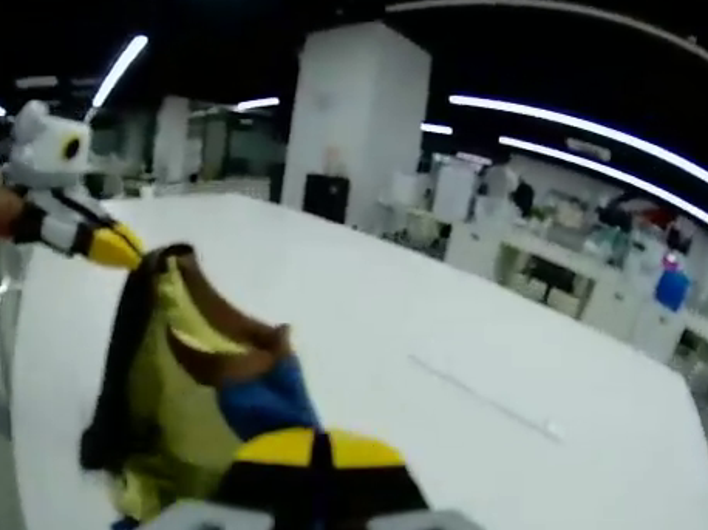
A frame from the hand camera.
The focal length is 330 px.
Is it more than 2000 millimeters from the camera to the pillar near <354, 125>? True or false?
True.

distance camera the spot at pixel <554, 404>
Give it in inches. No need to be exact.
17 inches.

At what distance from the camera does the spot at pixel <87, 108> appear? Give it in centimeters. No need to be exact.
371 centimeters.

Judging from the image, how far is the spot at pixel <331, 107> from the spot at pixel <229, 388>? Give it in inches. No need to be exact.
122 inches.

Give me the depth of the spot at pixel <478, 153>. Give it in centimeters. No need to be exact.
550 centimeters.

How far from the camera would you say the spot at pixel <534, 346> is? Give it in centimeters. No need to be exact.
64 centimeters.

